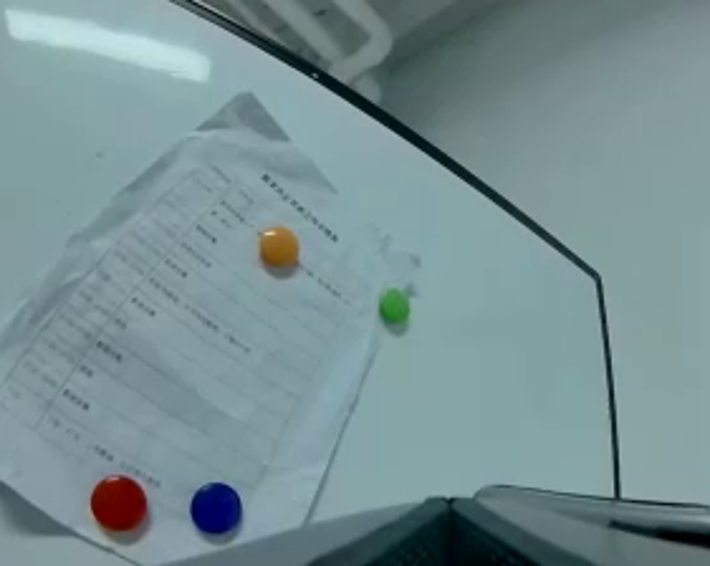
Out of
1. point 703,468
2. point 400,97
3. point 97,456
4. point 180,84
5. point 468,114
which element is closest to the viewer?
point 97,456

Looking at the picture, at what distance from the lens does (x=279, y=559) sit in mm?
71

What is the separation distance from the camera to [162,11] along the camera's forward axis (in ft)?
0.98

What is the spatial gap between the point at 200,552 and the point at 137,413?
3.44 inches

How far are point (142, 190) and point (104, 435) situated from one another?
0.15m

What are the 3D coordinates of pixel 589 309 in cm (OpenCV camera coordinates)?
(37.5, 4.0, 53.6)

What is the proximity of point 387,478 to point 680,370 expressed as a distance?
29.13 inches

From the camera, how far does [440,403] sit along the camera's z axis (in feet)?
1.04

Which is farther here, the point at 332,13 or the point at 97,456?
the point at 332,13

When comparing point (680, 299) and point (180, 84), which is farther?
point (680, 299)

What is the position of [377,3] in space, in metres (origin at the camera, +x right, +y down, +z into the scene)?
(0.055, -1.342, 1.636)

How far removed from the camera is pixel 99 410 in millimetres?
194

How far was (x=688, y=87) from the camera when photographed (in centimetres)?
79.2

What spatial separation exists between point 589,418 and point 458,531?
1.546 feet

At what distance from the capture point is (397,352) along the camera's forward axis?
0.31m

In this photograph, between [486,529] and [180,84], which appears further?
[180,84]

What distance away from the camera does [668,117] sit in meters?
0.82

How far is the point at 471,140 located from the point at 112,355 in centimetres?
142.0

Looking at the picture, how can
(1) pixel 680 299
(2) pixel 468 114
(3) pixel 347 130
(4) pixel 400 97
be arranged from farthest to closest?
(4) pixel 400 97 > (2) pixel 468 114 > (1) pixel 680 299 > (3) pixel 347 130

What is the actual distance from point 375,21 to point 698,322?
1.46 m

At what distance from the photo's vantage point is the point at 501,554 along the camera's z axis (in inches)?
2.81

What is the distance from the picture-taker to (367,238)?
0.33 m

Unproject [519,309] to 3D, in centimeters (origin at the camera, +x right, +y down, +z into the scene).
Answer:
(19.4, 3.1, 42.4)
